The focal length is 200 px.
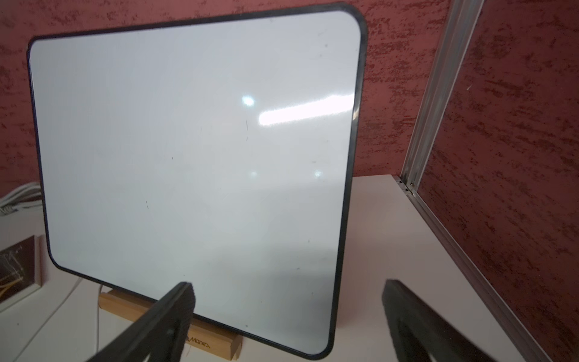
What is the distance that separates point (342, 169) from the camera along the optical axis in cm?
16.7

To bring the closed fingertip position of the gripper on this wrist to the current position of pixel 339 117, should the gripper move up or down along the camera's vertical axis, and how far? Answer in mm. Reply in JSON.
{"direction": "up", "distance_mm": 96}

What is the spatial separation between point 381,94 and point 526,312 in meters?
0.378

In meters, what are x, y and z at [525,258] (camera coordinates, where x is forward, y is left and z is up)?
(0.276, -0.326, -0.102)

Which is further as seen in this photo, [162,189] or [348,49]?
[162,189]

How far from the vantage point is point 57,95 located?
246mm

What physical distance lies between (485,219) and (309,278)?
33.6 centimetres

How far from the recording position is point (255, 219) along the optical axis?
0.645 feet

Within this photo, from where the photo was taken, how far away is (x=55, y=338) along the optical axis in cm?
28.2

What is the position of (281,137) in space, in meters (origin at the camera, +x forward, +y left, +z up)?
(0.177, 0.004, 0.033)

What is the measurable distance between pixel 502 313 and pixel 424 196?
23.3 cm

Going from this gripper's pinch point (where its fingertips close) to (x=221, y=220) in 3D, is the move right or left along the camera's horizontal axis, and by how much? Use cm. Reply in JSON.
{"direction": "left", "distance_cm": 6.7}

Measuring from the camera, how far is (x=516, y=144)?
0.910 ft

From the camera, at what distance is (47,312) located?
1.017 ft

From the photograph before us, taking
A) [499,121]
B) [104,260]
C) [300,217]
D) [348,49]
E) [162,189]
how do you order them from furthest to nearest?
[499,121], [104,260], [162,189], [300,217], [348,49]

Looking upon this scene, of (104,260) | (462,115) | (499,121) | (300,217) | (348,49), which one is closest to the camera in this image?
(348,49)

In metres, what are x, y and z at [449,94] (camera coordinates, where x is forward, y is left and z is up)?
(0.380, -0.307, 0.146)

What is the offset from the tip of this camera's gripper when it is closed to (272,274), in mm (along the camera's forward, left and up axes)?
(104, 14, -36)

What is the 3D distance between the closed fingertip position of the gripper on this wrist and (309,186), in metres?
0.095

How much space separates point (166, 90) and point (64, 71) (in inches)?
5.80

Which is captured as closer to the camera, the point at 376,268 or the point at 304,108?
the point at 304,108

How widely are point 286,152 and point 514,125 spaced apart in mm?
333

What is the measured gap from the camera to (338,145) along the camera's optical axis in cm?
16.5

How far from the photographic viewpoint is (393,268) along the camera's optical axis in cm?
31.4

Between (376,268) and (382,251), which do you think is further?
(382,251)

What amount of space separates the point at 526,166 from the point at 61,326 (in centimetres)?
67.7

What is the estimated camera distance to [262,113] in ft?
0.588
